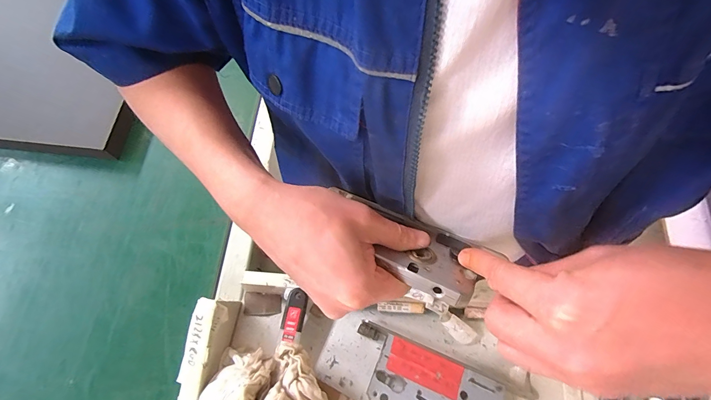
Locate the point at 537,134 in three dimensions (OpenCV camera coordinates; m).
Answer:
(0.100, -0.036, 0.181)

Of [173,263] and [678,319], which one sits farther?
[173,263]

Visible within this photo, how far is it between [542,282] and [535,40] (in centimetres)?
12.5

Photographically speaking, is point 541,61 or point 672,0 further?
point 541,61

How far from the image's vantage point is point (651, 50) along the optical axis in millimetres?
144

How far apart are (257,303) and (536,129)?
0.383 m

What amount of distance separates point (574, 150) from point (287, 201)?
17.1 cm

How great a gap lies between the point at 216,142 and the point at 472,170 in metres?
0.183

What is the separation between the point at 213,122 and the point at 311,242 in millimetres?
122

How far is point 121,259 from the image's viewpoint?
61.0cm

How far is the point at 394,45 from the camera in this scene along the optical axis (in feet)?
0.547

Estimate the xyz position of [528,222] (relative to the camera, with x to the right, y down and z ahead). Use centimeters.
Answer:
(12.5, 1.6, 23.8)

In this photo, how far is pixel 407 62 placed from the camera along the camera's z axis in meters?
0.171

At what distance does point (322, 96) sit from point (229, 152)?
78 mm

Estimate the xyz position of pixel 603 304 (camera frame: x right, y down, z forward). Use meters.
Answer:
(0.118, 0.050, 0.157)

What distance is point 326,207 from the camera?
8.76 inches

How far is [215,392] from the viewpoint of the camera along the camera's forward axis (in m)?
0.319

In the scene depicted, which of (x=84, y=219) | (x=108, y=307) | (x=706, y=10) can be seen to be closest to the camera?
(x=706, y=10)

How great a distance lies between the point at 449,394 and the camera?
0.366m

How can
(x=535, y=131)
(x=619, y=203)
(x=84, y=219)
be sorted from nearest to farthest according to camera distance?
(x=535, y=131)
(x=619, y=203)
(x=84, y=219)

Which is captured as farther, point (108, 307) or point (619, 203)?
point (108, 307)

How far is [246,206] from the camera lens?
0.721 feet

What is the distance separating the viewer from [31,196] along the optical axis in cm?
68.1
